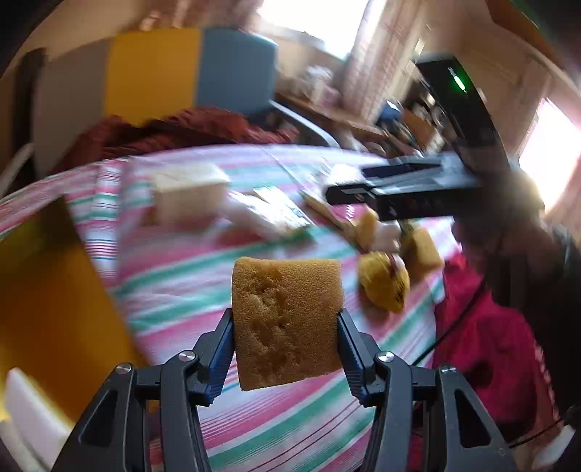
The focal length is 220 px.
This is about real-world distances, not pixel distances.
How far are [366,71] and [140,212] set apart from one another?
61.91 inches

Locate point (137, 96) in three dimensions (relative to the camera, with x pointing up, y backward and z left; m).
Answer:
(0.593, -0.541, 0.558)

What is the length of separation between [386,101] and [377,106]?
302 millimetres

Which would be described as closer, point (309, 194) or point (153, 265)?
point (153, 265)

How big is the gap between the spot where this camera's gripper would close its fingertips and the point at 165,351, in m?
0.115

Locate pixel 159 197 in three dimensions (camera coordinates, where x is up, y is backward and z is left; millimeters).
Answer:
(65, -220, 144)

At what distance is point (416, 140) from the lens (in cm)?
153.4

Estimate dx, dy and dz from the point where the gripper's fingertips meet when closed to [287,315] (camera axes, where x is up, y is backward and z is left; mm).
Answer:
(5, 24, -1)

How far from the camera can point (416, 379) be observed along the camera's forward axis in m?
0.063

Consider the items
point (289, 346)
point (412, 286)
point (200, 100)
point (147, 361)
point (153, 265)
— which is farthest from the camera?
point (200, 100)

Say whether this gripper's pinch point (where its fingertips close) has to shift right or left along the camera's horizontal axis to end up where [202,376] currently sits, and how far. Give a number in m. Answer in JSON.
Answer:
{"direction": "left", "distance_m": 0.029}

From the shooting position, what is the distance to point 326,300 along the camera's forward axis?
11.2 cm

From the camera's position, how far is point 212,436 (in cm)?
12.1

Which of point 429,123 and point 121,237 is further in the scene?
point 429,123

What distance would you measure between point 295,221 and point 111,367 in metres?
0.271

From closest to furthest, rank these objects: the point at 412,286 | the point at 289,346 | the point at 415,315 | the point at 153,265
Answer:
the point at 289,346 < the point at 153,265 < the point at 415,315 < the point at 412,286

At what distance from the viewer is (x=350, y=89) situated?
118.9cm

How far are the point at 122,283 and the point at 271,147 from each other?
1.440ft

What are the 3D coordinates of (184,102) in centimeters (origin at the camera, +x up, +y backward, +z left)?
(60.3, -67.3, 40.2)

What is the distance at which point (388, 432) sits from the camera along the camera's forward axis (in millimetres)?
40

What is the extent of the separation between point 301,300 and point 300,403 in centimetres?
11.4

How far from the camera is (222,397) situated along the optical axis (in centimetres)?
14.6

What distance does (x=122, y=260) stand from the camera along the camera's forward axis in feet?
0.665

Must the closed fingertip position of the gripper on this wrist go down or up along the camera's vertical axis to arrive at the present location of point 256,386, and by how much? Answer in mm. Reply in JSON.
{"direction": "down", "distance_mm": 30}

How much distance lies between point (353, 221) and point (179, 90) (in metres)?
0.836

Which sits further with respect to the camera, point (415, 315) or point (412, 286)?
point (412, 286)

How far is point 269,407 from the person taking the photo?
15.1 cm
